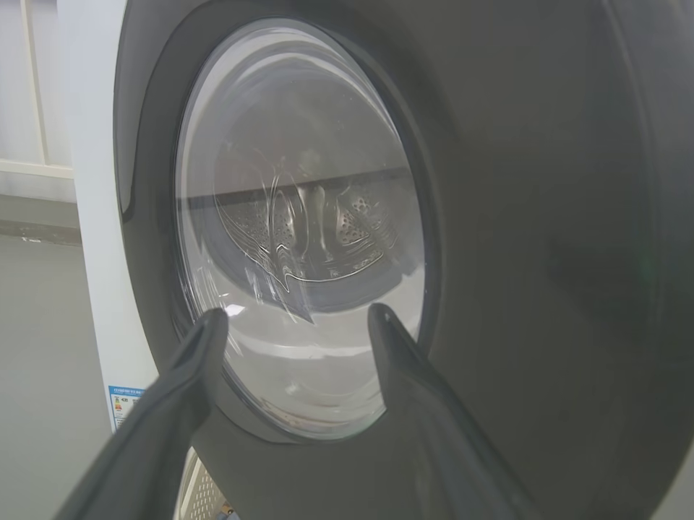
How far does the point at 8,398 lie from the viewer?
1.871 ft

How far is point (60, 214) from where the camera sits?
1087 millimetres

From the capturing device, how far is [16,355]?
66.0 centimetres

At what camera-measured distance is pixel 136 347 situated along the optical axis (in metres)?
0.469

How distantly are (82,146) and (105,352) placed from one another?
0.939 feet

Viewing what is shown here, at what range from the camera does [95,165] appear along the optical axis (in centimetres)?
35.7

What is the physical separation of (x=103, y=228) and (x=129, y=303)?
10.6 cm

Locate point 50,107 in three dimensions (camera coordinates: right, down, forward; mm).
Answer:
(-869, -449, 925)

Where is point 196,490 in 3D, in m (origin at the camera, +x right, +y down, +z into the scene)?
(-0.184, 0.285, 0.423)

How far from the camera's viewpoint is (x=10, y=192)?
107.4 centimetres

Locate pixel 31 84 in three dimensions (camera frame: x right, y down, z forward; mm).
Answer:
(-897, -502, 883)

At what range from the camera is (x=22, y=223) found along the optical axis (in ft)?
3.334

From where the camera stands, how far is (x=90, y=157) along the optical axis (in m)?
0.353

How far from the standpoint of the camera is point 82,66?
1.031ft
